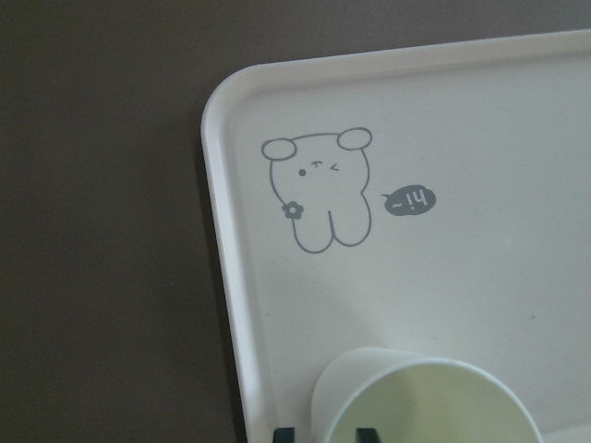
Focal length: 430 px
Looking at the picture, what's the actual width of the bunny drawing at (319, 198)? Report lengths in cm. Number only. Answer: 4.8
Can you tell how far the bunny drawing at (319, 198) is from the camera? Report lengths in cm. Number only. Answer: 22.5
